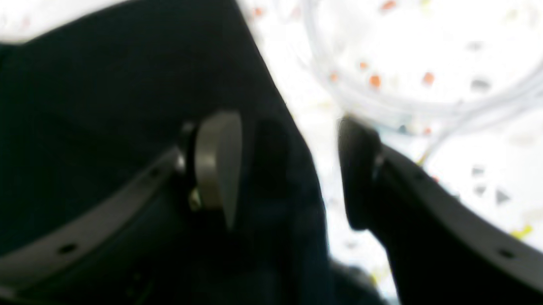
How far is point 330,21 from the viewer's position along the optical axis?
0.143 metres

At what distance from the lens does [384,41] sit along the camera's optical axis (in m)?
0.140

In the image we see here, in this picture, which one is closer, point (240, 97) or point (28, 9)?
point (240, 97)

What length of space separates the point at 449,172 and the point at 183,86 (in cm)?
15.0

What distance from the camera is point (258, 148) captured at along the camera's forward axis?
0.453ft

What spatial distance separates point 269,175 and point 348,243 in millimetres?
62

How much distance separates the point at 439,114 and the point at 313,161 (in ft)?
0.241

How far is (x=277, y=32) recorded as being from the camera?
0.149 meters

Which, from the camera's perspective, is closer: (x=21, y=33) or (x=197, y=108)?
(x=197, y=108)

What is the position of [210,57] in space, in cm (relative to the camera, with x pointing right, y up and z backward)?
(-3.0, 4.8, -13.7)

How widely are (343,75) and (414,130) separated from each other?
4.9cm

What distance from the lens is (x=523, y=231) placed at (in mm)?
142

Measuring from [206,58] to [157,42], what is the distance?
0.086ft

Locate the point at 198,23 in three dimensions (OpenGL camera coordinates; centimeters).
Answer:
(-3.6, 6.4, -13.5)

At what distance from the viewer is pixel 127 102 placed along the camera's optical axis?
0.146 m

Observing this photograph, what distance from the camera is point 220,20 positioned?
0.139 m

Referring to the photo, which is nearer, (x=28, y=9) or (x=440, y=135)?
(x=440, y=135)

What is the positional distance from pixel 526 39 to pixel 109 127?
22.0 cm

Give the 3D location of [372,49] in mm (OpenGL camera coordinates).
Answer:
(54, 55, -141)

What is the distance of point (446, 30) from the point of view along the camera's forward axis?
0.438ft

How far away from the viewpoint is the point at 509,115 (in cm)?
13.4
